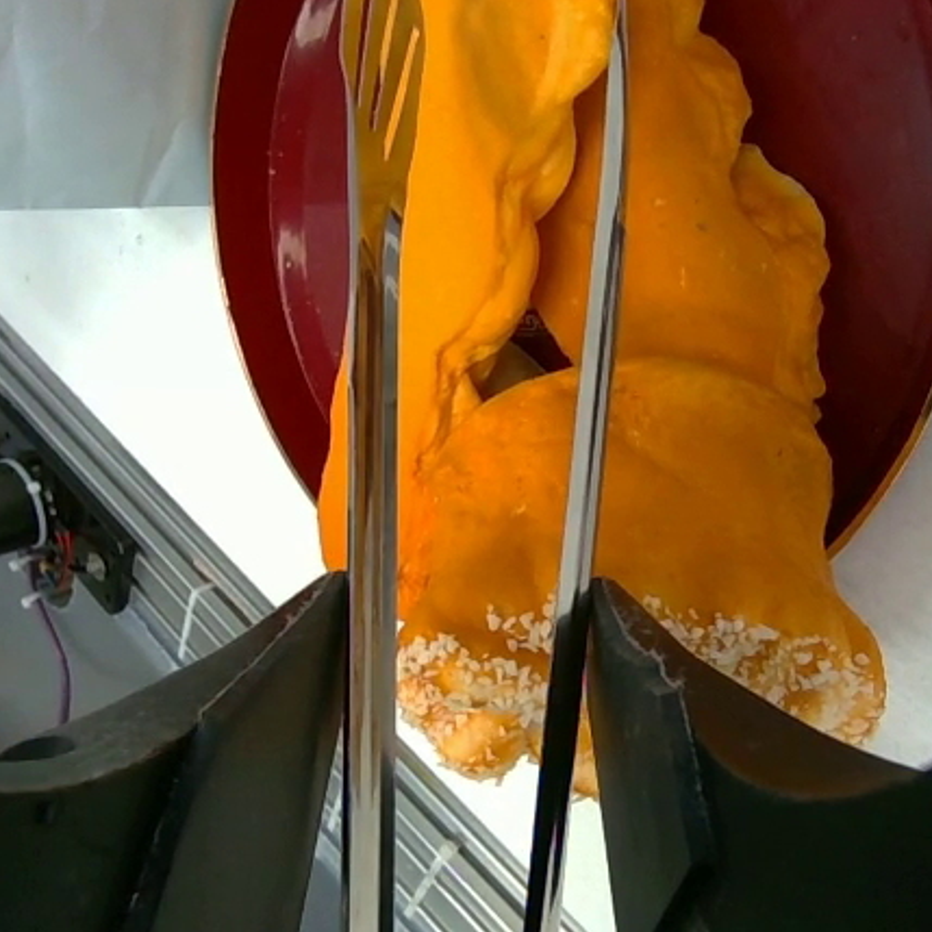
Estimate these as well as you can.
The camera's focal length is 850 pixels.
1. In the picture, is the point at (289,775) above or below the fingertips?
The point at (289,775) appears below the fingertips in the picture.
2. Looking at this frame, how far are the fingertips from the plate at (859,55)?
It's 182 millimeters.
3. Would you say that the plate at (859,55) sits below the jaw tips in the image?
No.
